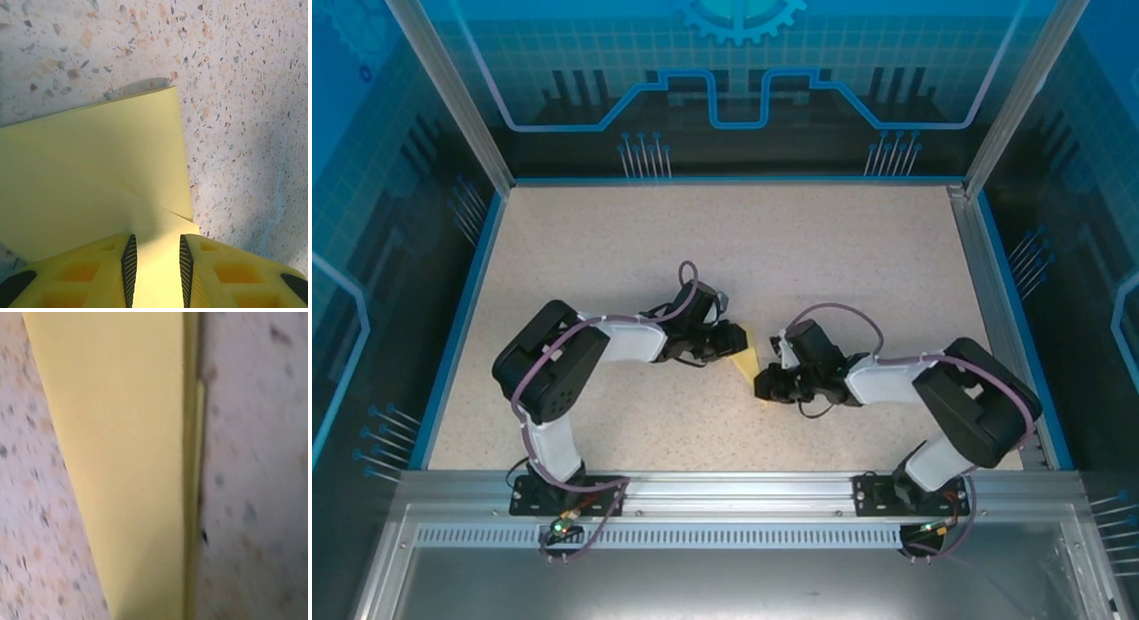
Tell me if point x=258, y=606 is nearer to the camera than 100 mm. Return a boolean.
true
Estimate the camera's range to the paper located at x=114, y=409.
83 mm.
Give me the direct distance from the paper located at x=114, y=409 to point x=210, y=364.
It's about 21 mm.
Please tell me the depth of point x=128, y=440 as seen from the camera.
About 81 mm.
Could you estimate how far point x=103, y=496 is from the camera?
It's roughly 87 mm from the lens.
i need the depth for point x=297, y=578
68 mm.
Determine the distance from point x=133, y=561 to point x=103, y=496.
Best guess: 15 mm.
